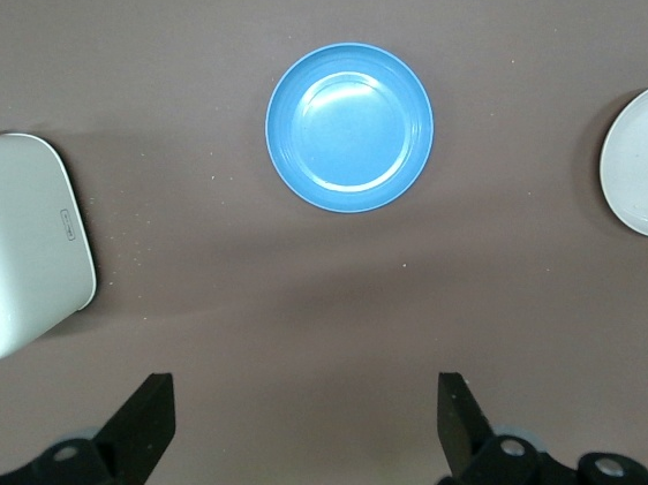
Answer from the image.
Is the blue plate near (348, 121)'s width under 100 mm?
no
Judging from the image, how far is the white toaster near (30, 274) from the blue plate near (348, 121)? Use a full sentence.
From the white toaster near (30, 274) to the blue plate near (348, 121) it is 380 mm.
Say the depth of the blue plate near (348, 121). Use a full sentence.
The blue plate near (348, 121) lies at roughly 540 mm from the camera.
